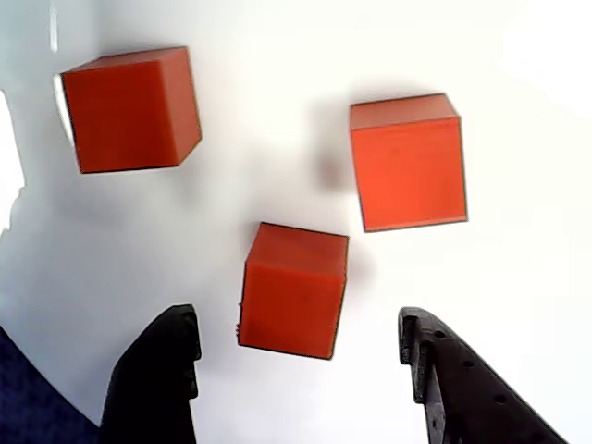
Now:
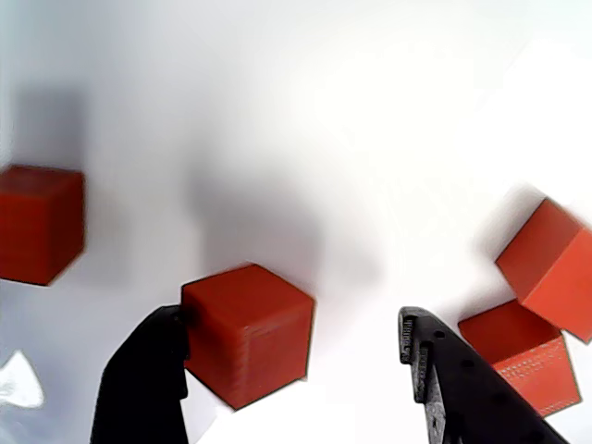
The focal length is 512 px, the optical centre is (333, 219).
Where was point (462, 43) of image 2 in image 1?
out of view
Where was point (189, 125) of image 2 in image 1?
out of view
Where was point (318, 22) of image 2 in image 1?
out of view
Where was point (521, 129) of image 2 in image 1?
out of view
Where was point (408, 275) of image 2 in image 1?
[555, 108]
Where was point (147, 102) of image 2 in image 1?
out of view
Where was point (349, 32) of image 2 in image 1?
out of view
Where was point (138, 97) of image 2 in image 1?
out of view
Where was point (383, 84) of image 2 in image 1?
out of view
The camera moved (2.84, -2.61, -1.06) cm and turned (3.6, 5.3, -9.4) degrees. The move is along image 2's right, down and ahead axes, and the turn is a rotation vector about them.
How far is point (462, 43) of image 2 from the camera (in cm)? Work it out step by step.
Match in image 1: out of view, so can't triangulate
Depth by eye ≈ 11.5 cm
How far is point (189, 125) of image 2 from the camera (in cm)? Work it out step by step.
Match in image 1: out of view, so can't triangulate
Depth by eye ≈ 11.8 cm
